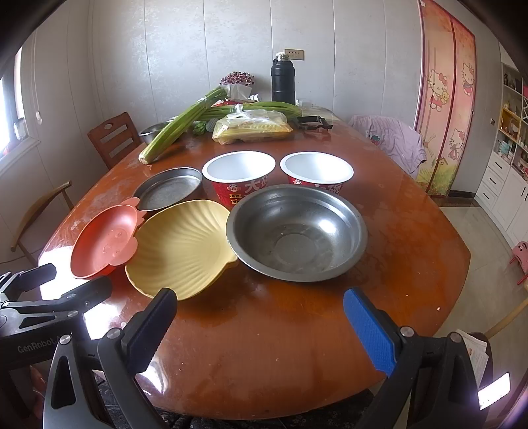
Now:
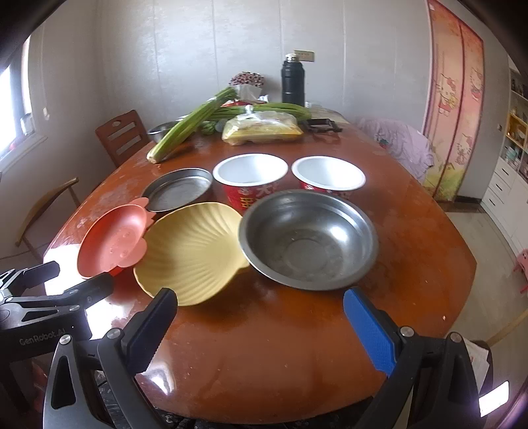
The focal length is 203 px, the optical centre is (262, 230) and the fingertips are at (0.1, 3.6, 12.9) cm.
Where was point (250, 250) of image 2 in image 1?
[238, 245]
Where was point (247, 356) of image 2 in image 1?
[238, 351]
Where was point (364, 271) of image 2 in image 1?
[353, 262]
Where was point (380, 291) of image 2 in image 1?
[372, 283]
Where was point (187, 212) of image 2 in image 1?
[177, 209]
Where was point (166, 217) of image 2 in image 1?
[157, 215]
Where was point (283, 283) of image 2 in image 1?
[273, 276]
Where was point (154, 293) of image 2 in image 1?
[148, 292]
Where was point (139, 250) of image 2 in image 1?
[130, 248]
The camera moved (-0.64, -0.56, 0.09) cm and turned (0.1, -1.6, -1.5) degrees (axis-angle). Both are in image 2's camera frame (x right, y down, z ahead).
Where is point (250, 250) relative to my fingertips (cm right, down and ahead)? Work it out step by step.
In image 1: (238, 245)
Lens distortion: small
With the camera's turn undone = (238, 245) rotated by (-0.1, 1.6, 1.5) degrees = (243, 245)
Parallax in x = 243 − 250 = -7 px, too small to triangulate
Depth ≈ 18.3 cm
Right of the camera = (x − centre x) × depth ÷ focal length = (250 − 262) × 18.3 ÷ 203 = -1.1 cm
Down from the camera = (y − centre y) × depth ÷ focal length = (250 − 230) × 18.3 ÷ 203 = 1.8 cm
Offset = (right, down, depth) − fingertips = (-1.1, 1.8, 18.3) − (0.1, 3.6, 12.9) = (-1.2, -1.8, 5.4) cm
Between the fingers? no
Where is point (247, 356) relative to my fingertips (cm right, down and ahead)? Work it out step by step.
In image 1: (238, 351)
Lens distortion: too large to triangulate
Depth ≈ 15.0 cm
Right of the camera ≈ -1.2 cm
Down from the camera ≈ 10.9 cm
Offset = (right, down, depth) − fingertips = (-1.2, 10.9, 15.0) − (0.1, 3.6, 12.9) = (-1.3, 7.3, 2.1) cm
Between the fingers? no
